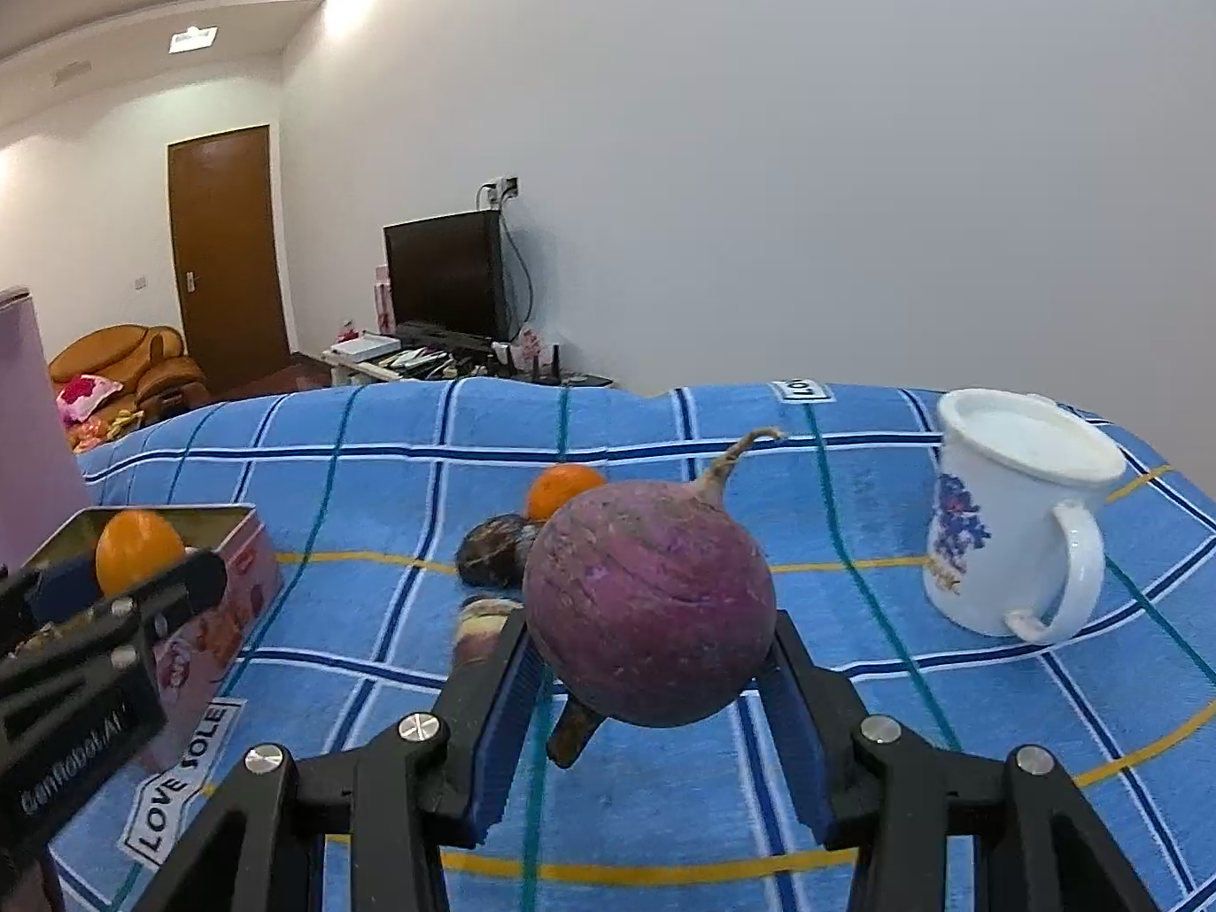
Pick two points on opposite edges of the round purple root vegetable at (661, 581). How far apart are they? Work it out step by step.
Real span ~ 4.6 cm
Edge pixels: (627, 481), (707, 715)
Apparent span = sqrt((707 - 627)**2 + (715 - 481)**2) = 247 px
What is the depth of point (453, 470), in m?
0.32
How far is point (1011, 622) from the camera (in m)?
0.21
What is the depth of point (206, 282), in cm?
288.1
